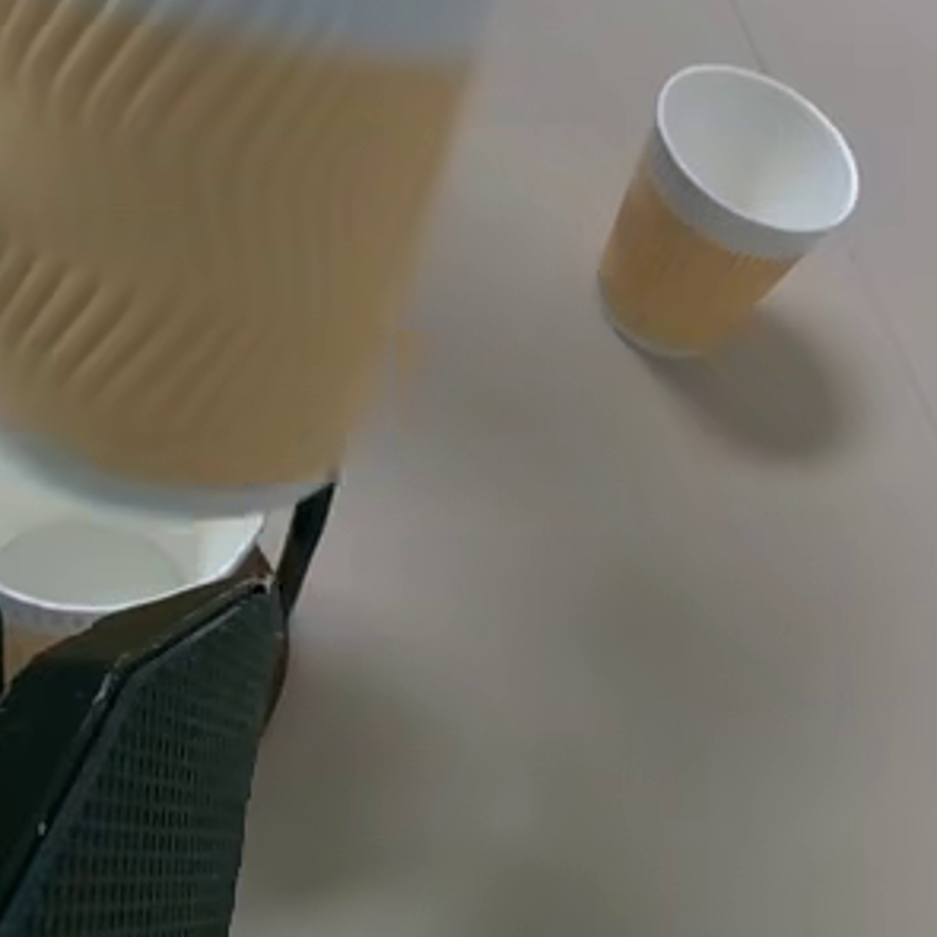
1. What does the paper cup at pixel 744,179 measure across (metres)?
0.062 m
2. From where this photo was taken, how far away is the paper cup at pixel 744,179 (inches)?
17.2 in
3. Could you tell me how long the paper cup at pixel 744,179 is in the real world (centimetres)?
9.8 cm
